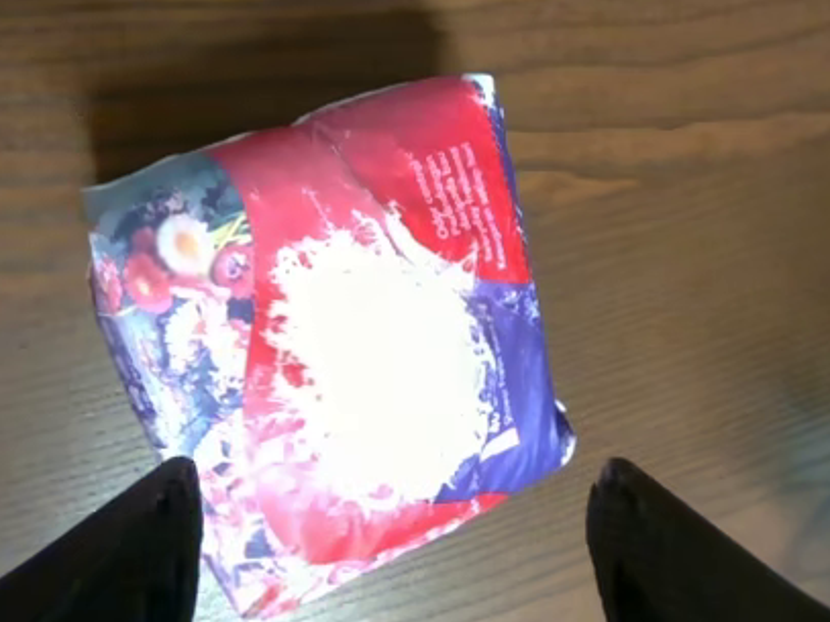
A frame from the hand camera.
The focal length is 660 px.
The breadth of the packet is about 0.115 m.
In this image, the depth of the packet is roughly 0.174 m.
